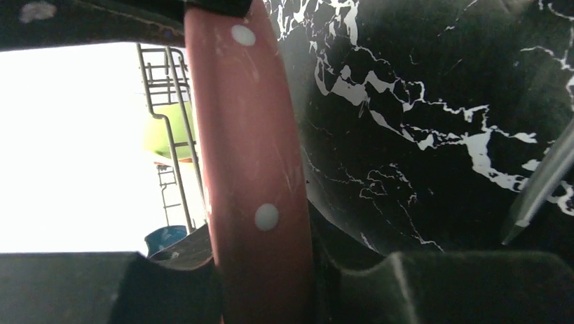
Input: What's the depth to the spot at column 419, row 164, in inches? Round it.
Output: ~5 inches
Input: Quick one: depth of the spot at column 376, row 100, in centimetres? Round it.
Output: ~14 centimetres
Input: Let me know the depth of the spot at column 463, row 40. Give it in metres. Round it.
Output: ~0.10 metres
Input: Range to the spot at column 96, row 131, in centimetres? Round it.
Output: ~63 centimetres
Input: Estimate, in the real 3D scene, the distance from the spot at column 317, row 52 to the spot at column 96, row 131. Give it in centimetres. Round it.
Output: ~62 centimetres
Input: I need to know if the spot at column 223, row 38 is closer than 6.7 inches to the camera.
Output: Yes
